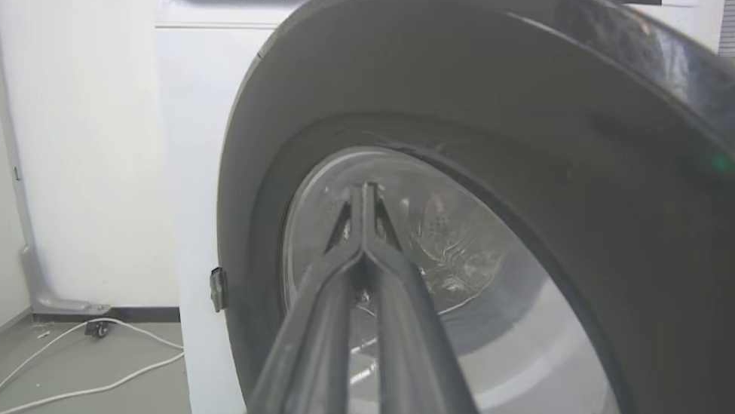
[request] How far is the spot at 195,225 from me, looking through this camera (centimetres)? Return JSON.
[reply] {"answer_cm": 42.7}
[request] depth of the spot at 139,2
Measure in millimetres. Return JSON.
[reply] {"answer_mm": 851}
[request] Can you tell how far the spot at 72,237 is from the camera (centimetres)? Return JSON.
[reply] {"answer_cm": 104.2}
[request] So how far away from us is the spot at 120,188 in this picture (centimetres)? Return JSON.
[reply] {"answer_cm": 100.2}
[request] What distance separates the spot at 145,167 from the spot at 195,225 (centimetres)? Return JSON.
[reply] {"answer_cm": 69.6}
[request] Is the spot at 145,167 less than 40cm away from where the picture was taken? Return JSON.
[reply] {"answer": false}
